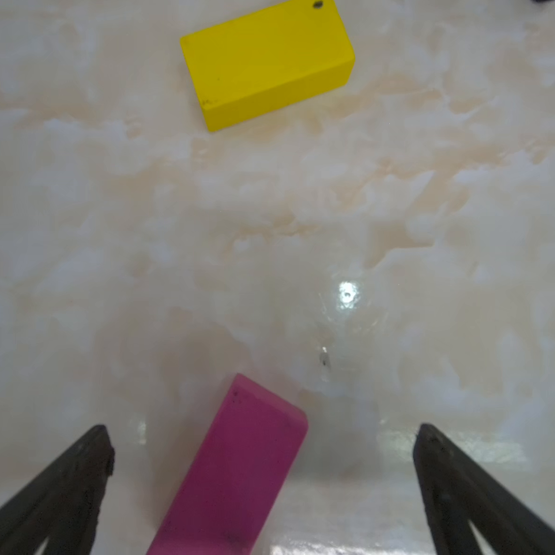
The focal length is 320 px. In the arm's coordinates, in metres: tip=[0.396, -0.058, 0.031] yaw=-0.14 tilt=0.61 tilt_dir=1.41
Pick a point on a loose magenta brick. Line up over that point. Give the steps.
Loose magenta brick: at (237, 471)
Spot straight below the gripper: (265, 435)
Offset right in the picture ≈ -0.009 m
Offset up in the picture ≈ -0.011 m
Picture right, in the arm's axes = (cos(yaw), sin(yaw)) = (cos(-0.14), sin(-0.14)) = (0.990, -0.140)
Picture up, in the arm's axes = (-sin(yaw), cos(yaw)) = (0.140, 0.990)
Move = offset right × picture right + offset up × picture up = -0.009 × (0.990, -0.140) + (-0.011) × (0.140, 0.990) = (-0.010, -0.010) m
New position = tip + move = (0.396, -0.058) + (-0.010, -0.010) = (0.386, -0.068) m
Length of the move = √((-0.010)² + (-0.010)²) = 0.014 m
Lined up before moving (within 0.02 m)? 0.014 < 0.02, so yes
